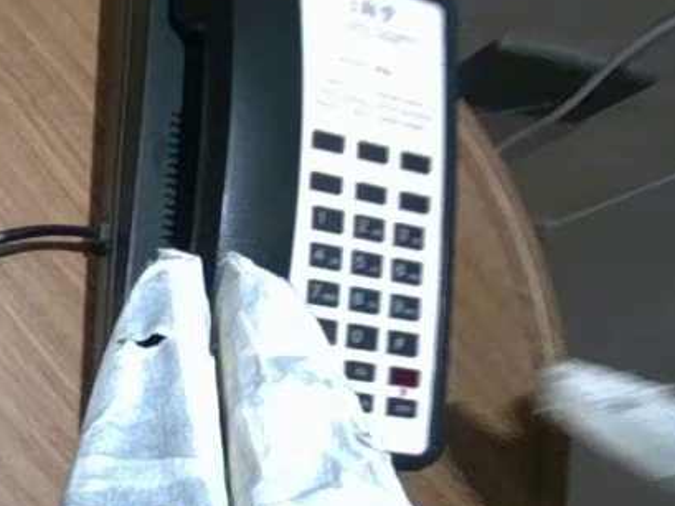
### Can you tell how far the handset seen at (230, 98) is from the camera (cm)? Round it.
41

### Depth reading at the spot at (25, 281) (cm)? Round it.
42

### the depth at the spot at (637, 277) (cm)? Round it.
123

### Please estimate how far the spot at (25, 281) lies from the handset seen at (230, 98). I need it in cm. Round it.
11

